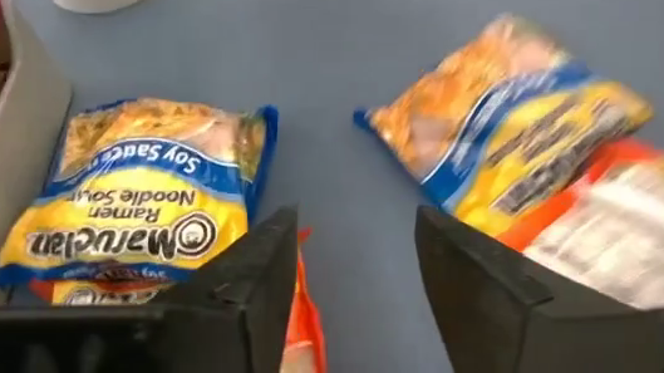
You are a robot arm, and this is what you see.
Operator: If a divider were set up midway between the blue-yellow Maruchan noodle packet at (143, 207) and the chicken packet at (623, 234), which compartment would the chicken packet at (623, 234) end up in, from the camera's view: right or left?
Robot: Right
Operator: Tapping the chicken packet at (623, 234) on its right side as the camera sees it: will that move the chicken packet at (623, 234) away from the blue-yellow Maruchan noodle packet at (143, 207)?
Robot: No
